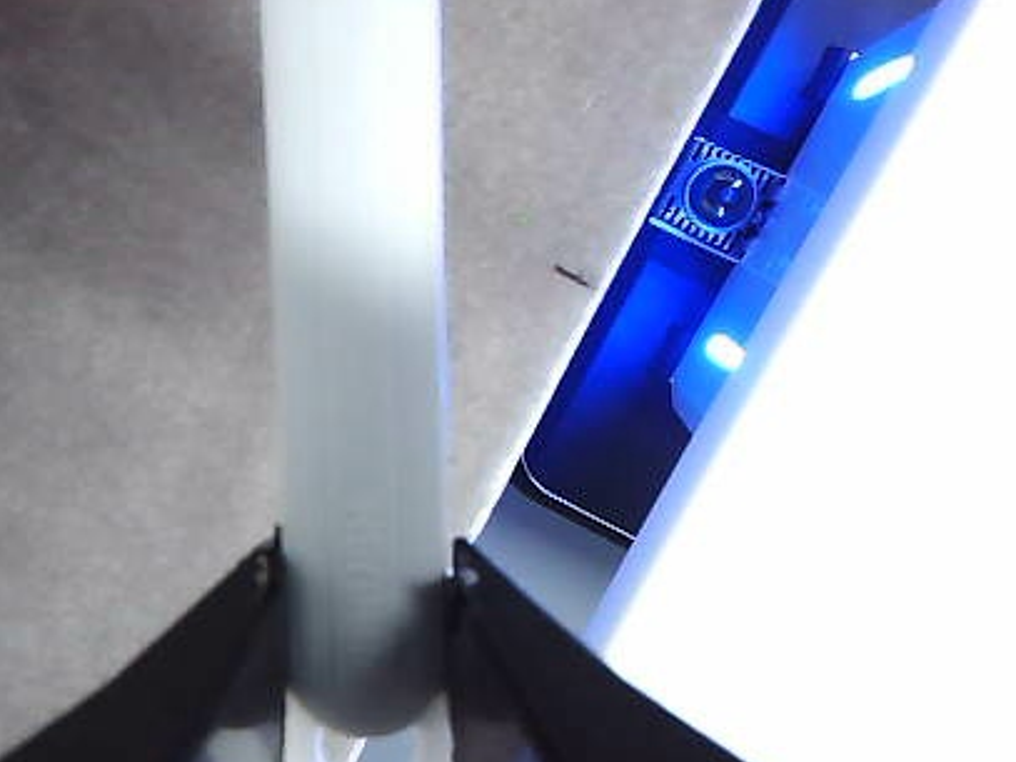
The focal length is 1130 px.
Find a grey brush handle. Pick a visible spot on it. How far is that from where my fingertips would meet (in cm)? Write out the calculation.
Where the fingertips would meet: pixel (364, 577), depth ≈ 13.3 cm
Grey brush handle: pixel (353, 246), depth ≈ 10.9 cm
Ahead = object depth − fingertip depth = 10.9 − 13.3 = -2.4 cm
Right of the fingertips ≈ -0.1 cm
Down from the fingertips ≈ -3.7 cm
Straight-line distance = √(ahead² + right² + down²) = √((-2.4)² + (-0.1)² + (-3.7)²) = 4.4 cm
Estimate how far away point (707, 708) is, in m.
0.261
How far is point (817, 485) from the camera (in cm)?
25.4
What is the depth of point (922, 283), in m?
0.247
